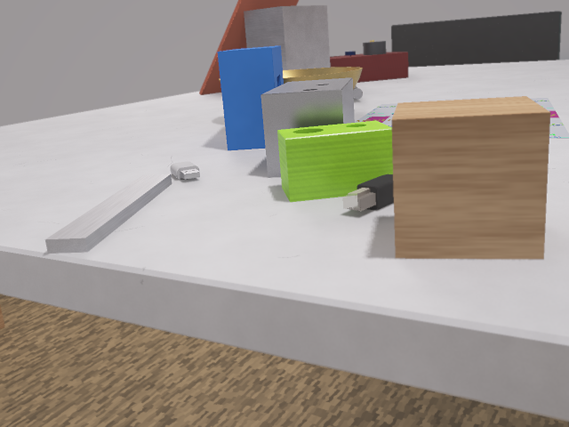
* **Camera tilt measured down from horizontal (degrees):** 16
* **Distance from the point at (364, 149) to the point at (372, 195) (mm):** 45
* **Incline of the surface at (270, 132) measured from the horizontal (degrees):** 90
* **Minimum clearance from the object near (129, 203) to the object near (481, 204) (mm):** 152
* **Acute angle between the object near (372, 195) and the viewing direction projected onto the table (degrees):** 43
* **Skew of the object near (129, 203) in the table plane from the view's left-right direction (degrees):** 83
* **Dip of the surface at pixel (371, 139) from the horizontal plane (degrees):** 90
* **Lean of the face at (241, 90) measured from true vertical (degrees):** 0
